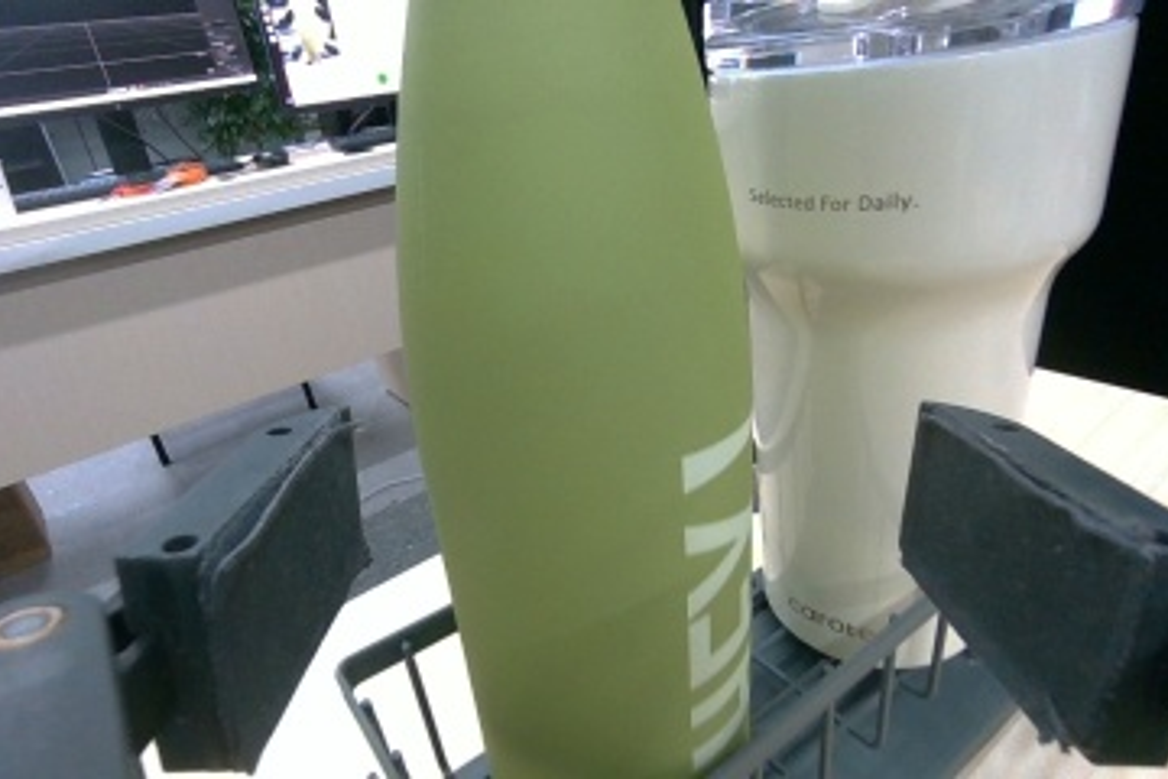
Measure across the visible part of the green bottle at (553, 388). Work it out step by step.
Actual size ≈ 6.1 cm
Edge pixels: (412, 393), (749, 383)
Size in the image = sqrt((749 - 412)^2 + (393 - 383)^2) = 337 px
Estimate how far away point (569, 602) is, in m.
0.128
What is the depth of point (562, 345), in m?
0.109
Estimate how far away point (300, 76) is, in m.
1.600
